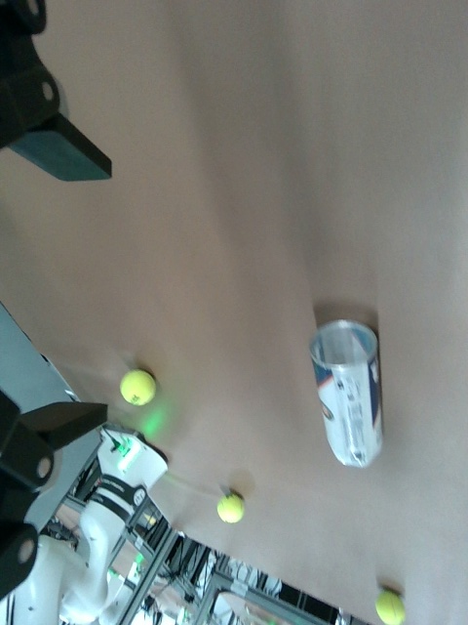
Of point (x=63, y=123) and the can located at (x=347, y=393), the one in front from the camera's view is point (x=63, y=123).
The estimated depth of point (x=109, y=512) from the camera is nine hundred nine millimetres.
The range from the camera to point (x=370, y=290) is four hundred nine millimetres.
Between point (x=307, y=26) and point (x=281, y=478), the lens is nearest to point (x=307, y=26).
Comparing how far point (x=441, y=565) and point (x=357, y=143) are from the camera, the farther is point (x=441, y=565).
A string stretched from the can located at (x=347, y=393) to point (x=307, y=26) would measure three hundred forty-five millimetres.
